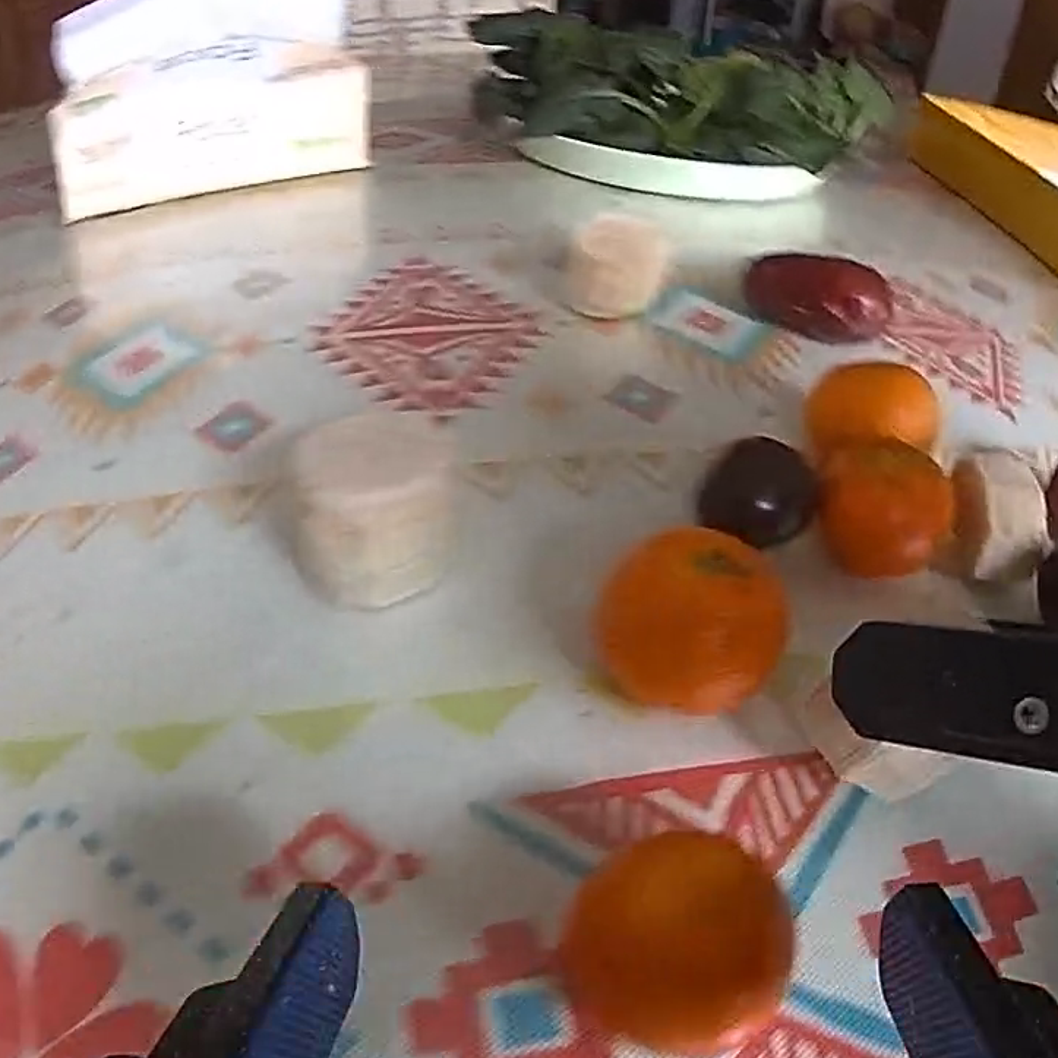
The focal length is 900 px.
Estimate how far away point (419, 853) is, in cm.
15.0
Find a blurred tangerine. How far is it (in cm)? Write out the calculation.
Pixel: (679, 941)
Endpoints: (562, 918), (793, 965)
Span in the image = sqrt((793 - 562)^2 + (965 - 918)^2) = 236 px
True span ≈ 3.4 cm
Distance = focal length * true span / span in the image = 900 * 3.4 / 236 = 13.0 cm
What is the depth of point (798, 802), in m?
0.167
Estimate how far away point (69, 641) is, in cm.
16.8
